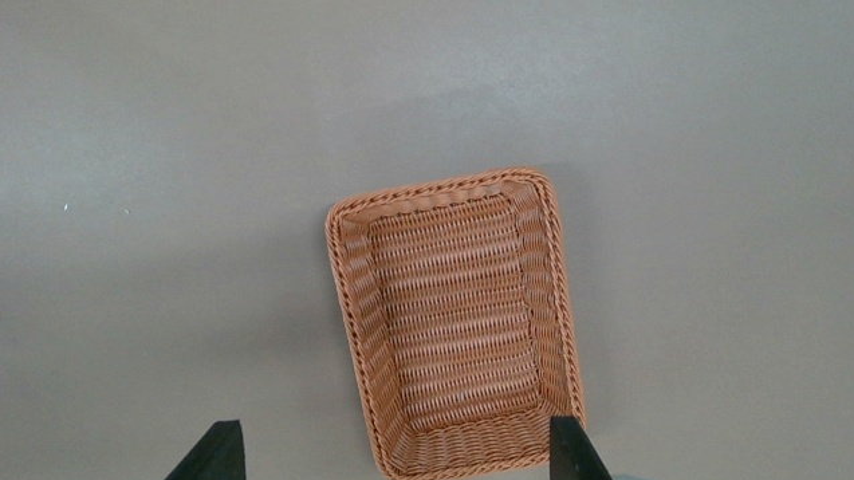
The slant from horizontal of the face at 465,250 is 0°.
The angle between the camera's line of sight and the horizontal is 80°.
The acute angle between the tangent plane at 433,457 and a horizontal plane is 64°.
